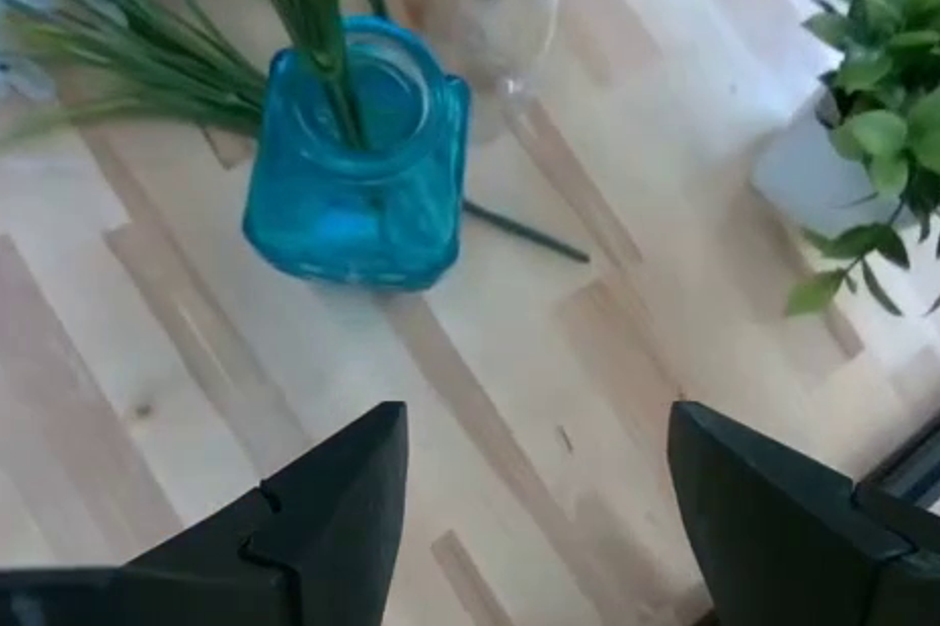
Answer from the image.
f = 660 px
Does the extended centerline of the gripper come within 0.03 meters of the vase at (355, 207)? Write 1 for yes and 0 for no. 0
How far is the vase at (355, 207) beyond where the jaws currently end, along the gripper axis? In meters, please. About 0.103 meters, forward only.
